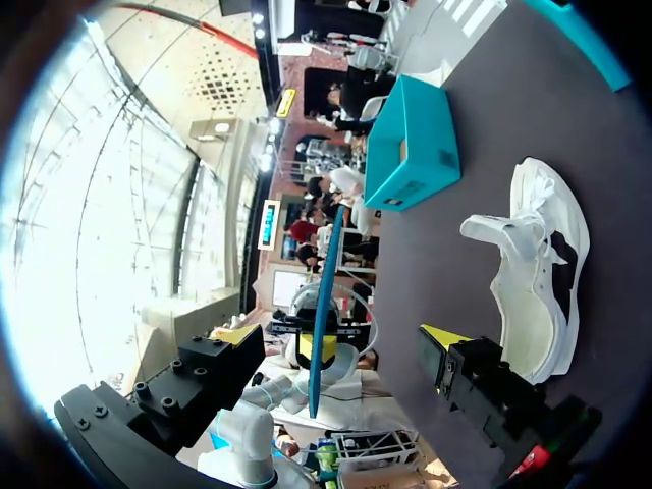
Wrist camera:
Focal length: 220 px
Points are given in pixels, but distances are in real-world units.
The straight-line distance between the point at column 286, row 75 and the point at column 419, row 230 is 6.97 m.
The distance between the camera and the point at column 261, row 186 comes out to 6.24 m.
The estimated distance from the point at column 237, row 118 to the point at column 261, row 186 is 2.35 m.
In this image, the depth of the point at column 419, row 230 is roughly 0.60 m.
